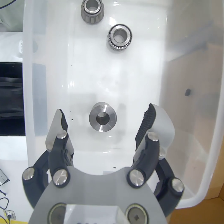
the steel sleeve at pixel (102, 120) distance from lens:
14.1cm
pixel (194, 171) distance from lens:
12.7cm
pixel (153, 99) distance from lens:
19.0cm
